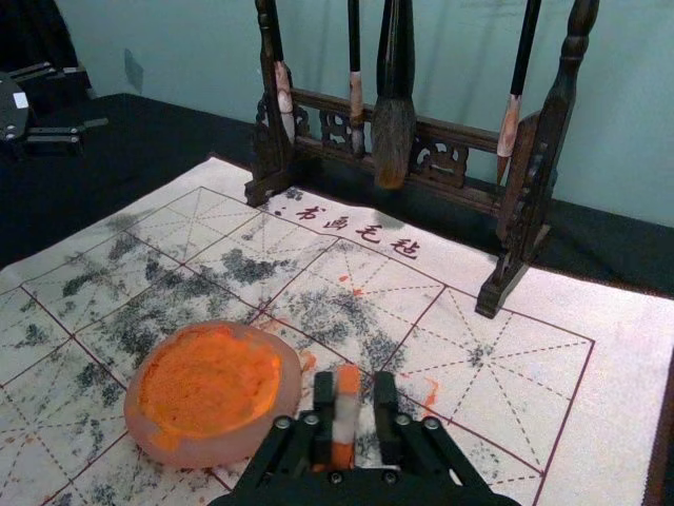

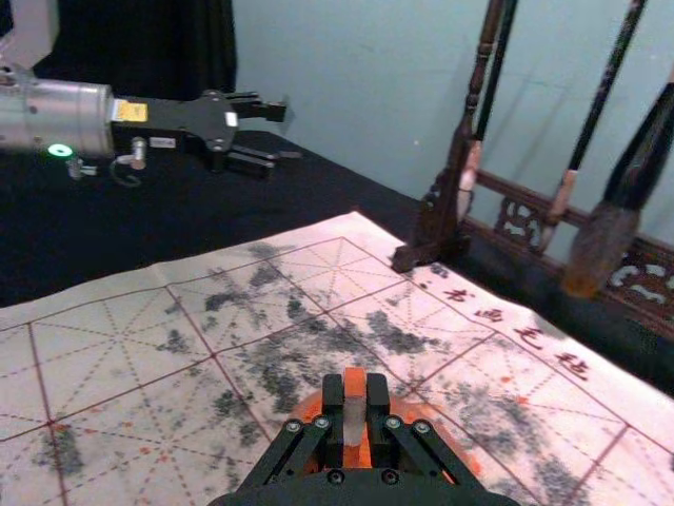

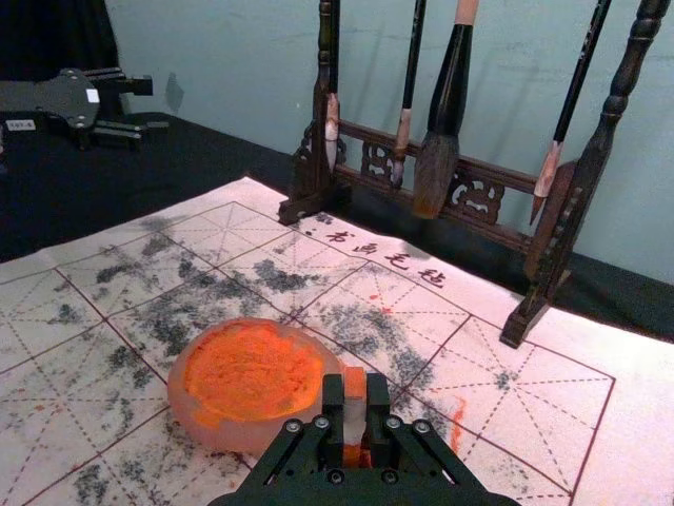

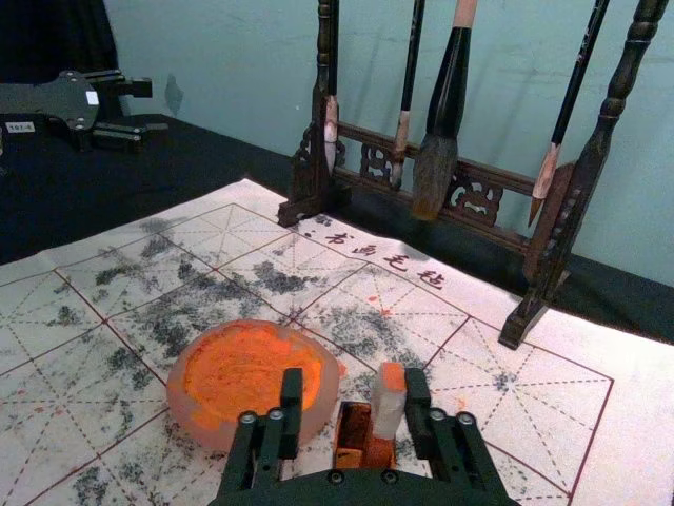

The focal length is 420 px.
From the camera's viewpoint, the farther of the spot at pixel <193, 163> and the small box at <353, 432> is the spot at pixel <193, 163>.
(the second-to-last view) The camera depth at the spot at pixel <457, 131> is 30.4 cm.
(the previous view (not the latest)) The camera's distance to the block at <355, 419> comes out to 15.1 cm.
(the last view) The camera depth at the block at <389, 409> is 17.4 cm.
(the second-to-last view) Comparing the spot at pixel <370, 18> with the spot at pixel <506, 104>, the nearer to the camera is the spot at pixel <506, 104>.
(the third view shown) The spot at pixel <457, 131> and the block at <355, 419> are 23.0 cm apart.
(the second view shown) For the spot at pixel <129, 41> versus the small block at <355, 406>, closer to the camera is the small block at <355, 406>.
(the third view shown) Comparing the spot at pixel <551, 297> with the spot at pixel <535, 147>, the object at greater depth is the spot at pixel <535, 147>.
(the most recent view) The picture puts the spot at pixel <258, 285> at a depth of 35.2 cm.
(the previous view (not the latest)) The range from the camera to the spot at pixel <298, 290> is 34.6 cm.
